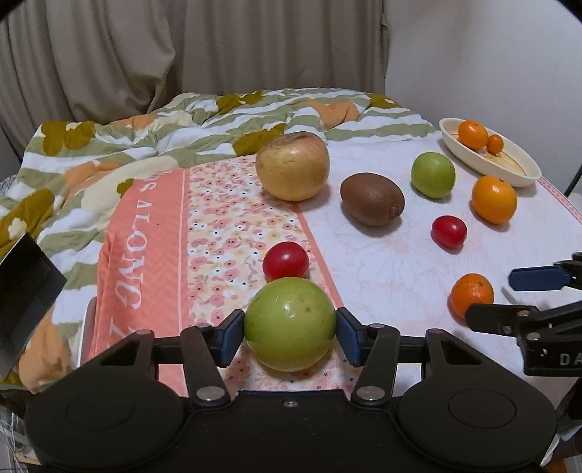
will need to grip the green apple at pixel (290, 319), how wide is it
Answer in cm. Format: JSON
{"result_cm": 4.6}
Can you tell how far the small red fruit at pixel (286, 260) is from the camera? Answer in cm. Format: JSON
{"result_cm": 18.9}
How far back from the lens is the large orange at pixel (494, 197)? Answer in cm. Format: JSON
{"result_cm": 22.5}
